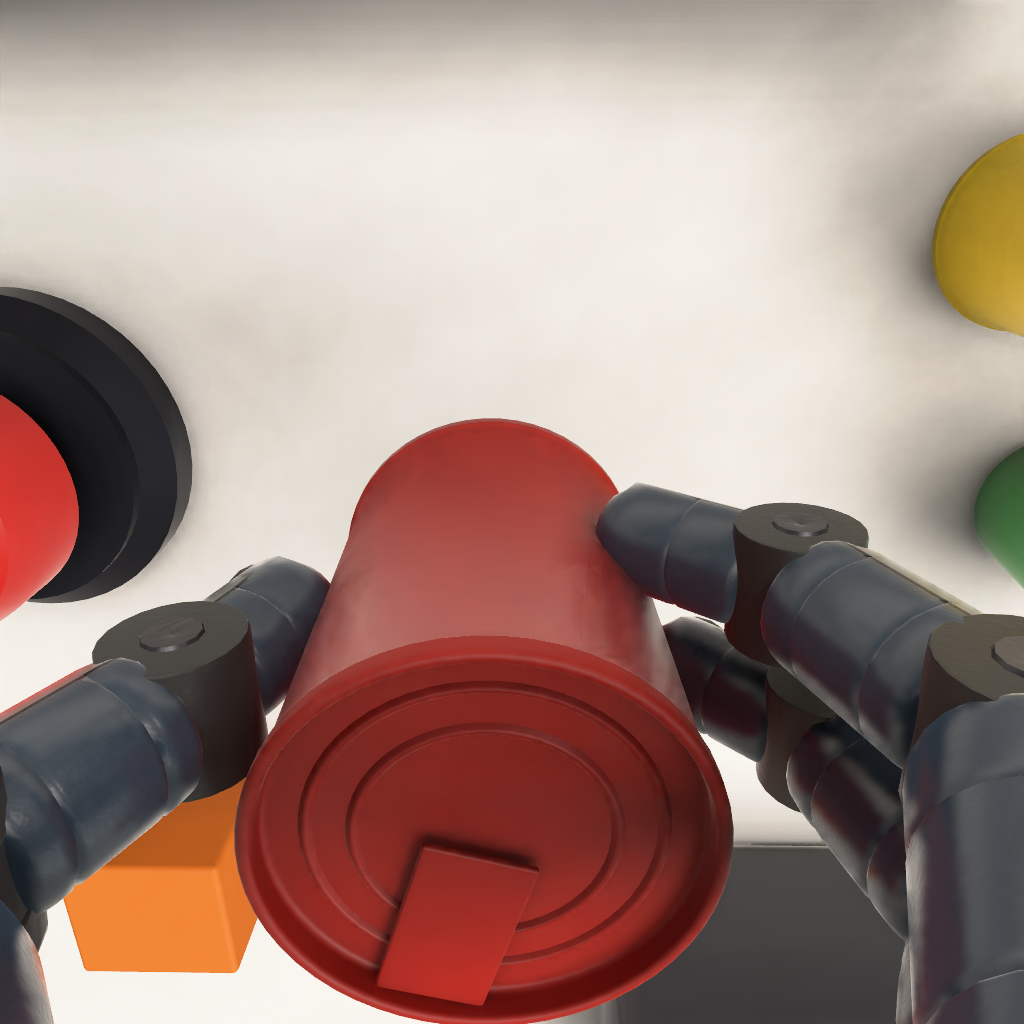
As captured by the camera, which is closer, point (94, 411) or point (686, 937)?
point (686, 937)

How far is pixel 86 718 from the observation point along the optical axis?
0.087m

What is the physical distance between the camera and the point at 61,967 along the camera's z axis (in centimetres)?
35.5

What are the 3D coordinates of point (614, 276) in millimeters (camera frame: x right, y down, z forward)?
(30, -68, 238)

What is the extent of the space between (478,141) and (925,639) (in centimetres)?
19.2

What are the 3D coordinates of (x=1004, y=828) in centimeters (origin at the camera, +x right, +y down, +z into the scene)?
(3.3, 2.1, 5.6)

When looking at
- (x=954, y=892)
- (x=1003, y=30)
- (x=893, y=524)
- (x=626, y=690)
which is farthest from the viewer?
(x=893, y=524)

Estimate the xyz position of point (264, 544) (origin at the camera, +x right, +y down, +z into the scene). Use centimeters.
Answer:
(-8.2, 1.1, 27.4)

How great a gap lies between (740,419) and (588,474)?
124 mm

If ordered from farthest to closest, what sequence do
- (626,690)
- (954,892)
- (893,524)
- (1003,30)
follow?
1. (893,524)
2. (1003,30)
3. (626,690)
4. (954,892)

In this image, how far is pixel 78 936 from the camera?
0.908 ft

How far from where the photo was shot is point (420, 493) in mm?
125

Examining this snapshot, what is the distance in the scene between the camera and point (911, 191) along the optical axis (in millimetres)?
227

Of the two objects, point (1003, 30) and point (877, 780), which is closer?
point (877, 780)

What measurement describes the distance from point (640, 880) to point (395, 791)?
32 millimetres

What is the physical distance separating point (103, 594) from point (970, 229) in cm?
28.7

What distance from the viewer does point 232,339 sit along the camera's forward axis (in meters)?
0.248

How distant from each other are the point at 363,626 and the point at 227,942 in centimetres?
23.9

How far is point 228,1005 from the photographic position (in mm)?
361

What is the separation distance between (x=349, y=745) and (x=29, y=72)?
22.5cm

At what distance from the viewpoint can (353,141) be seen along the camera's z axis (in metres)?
0.226

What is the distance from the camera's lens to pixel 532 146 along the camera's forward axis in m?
0.225

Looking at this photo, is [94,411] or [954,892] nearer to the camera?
[954,892]
